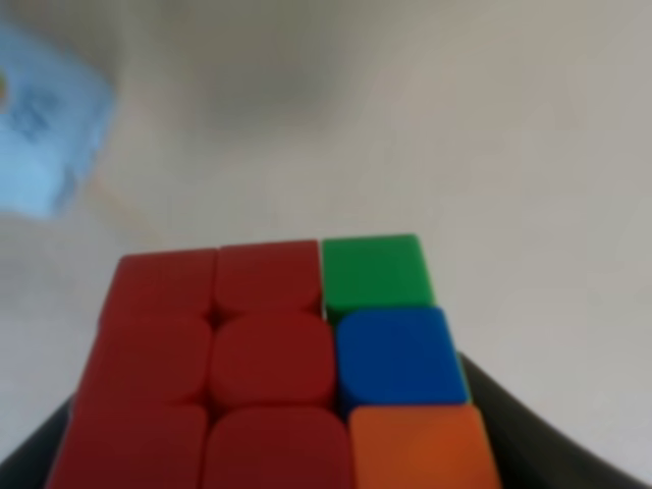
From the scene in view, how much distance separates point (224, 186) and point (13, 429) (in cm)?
12.9

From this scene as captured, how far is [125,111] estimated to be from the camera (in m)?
0.227

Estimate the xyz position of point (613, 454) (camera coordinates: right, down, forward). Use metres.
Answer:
(0.138, 0.096, 0.309)

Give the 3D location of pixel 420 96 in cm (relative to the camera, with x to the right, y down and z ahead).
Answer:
(3.4, -6.3, 24.5)

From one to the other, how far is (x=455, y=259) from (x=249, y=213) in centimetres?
9.0

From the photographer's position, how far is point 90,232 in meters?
0.237

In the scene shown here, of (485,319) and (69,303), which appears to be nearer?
(69,303)

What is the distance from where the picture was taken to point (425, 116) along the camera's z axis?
0.247m

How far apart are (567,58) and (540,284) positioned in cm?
9.5

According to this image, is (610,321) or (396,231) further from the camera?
(610,321)

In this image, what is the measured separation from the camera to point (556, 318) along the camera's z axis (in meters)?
0.283

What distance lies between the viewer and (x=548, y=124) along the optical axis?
0.844 ft

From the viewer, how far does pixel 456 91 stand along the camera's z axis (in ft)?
0.809

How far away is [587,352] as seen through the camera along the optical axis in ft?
0.953

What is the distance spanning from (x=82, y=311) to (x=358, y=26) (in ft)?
0.495

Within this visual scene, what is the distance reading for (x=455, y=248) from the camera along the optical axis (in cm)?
26.5

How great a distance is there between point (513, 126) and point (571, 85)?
2.8 cm

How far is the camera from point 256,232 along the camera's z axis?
248 millimetres

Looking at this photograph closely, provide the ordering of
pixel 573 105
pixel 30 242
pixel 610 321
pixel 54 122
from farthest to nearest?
pixel 610 321 → pixel 573 105 → pixel 30 242 → pixel 54 122

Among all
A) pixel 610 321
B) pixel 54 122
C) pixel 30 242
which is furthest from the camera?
pixel 610 321

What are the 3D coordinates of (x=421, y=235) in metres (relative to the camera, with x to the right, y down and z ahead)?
(0.037, -0.009, 0.261)

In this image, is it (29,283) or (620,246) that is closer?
(29,283)

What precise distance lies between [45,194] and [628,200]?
0.755ft
